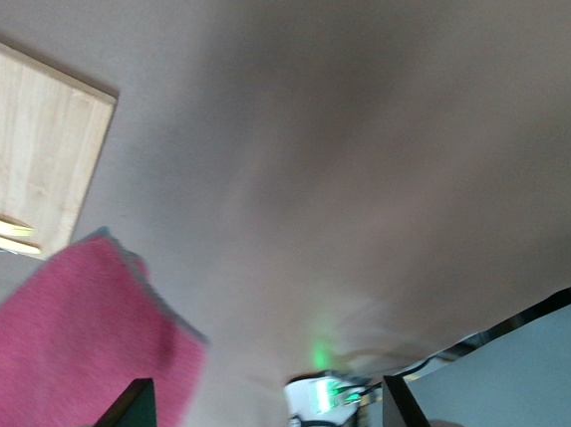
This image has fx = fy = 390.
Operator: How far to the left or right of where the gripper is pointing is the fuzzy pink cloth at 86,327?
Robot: 9.9 centimetres left
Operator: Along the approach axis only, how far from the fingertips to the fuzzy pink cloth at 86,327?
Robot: 4.0 centimetres
